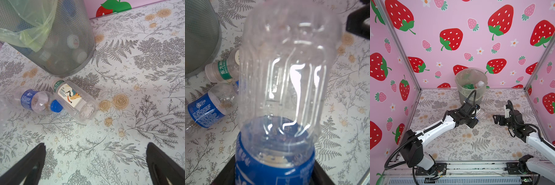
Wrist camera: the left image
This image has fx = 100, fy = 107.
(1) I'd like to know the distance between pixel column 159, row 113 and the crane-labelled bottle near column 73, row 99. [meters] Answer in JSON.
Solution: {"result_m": 0.185}
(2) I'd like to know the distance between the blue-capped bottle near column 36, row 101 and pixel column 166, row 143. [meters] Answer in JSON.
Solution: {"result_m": 0.310}
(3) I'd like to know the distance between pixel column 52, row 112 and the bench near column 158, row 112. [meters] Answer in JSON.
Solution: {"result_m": 0.276}
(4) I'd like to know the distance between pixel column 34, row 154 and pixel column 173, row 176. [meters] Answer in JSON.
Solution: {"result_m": 0.095}
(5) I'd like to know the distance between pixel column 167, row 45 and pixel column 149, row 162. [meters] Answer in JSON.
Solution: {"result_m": 0.291}
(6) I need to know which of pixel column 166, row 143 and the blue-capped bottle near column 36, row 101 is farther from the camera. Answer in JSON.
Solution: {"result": "blue-capped bottle near column 36, row 101"}
